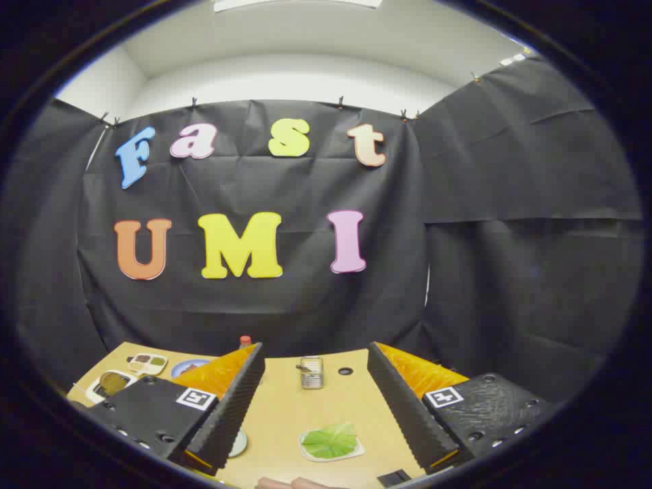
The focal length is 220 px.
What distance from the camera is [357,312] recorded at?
98.4cm

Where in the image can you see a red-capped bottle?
(245,341)

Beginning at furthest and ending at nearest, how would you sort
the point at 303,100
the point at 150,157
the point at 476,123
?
the point at 303,100
the point at 150,157
the point at 476,123

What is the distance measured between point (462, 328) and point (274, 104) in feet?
4.939

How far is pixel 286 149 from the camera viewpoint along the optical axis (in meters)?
0.902

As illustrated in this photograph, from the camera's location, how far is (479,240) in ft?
2.358

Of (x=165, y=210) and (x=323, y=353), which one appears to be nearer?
(x=165, y=210)

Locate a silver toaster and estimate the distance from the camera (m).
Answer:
(311, 371), 0.570 m

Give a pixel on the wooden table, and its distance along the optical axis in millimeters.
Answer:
(284,407), 447 millimeters

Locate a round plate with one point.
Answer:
[239, 443]

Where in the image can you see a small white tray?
(354,453)

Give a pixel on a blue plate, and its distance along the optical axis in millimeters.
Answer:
(184, 365), 556 millimeters

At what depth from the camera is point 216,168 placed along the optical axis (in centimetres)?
82.4

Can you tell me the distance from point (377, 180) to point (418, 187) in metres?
0.228

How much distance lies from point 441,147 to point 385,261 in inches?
28.62

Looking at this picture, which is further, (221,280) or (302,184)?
(302,184)

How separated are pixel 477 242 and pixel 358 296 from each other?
1.980 feet

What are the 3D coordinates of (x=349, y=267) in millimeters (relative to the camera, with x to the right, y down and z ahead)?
(103, 114, 955)

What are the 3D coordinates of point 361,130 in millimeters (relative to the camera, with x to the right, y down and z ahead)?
(192, -689, 989)

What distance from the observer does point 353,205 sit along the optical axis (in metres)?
0.965

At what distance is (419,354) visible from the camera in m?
0.955

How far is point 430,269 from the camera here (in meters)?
1.002

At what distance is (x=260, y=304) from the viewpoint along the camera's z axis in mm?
872
